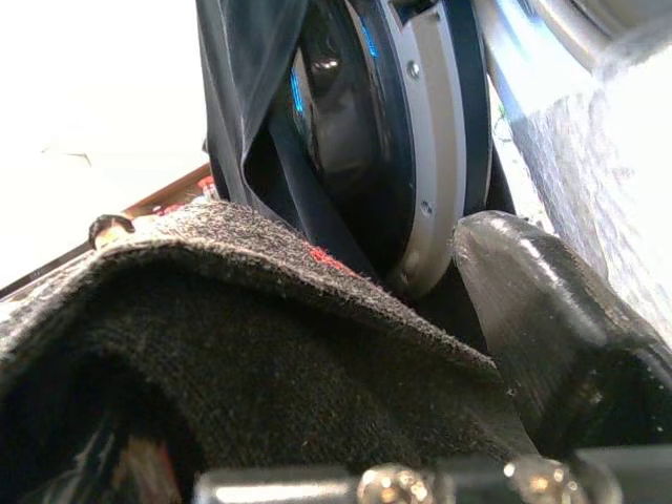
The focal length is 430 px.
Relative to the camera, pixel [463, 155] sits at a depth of 24.8 cm.
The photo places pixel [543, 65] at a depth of 19.3 cm.
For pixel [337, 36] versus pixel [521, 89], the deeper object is pixel [337, 36].
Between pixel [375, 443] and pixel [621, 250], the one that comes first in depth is pixel [375, 443].
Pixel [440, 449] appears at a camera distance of 8.3 cm.
